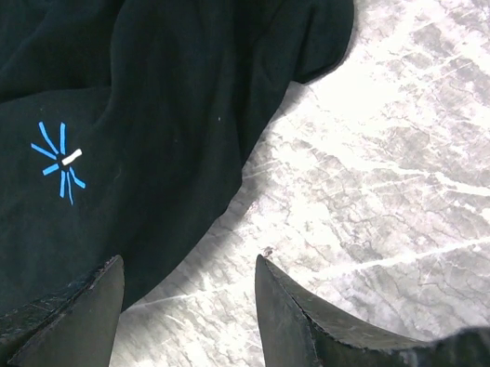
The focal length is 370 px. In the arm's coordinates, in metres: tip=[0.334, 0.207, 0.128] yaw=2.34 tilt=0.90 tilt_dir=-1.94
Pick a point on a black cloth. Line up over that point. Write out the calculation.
Black cloth: at (163, 89)
Going straight down, the gripper lands at: (273, 234)
Offset right in the image ≈ -0.045 m
Offset up in the image ≈ 0.088 m
Image right, in the arm's axes = (cos(yaw), sin(yaw)) = (cos(2.34), sin(2.34)) = (-0.696, 0.718)
Image up, in the arm's axes = (-sin(yaw), cos(yaw)) = (-0.718, -0.696)
Move = offset right * image right + offset up * image up = -0.045 * (-0.696, 0.718) + 0.088 * (-0.718, -0.696) = (-0.032, -0.094) m
Goal = tip + move = (0.334, 0.207) + (-0.032, -0.094) = (0.302, 0.113) m
Distance to move = sqrt((-0.032)^2 + (-0.094)^2) = 0.099 m
Already lined up (within 0.02 m)? 0.099 >= 0.02, so no
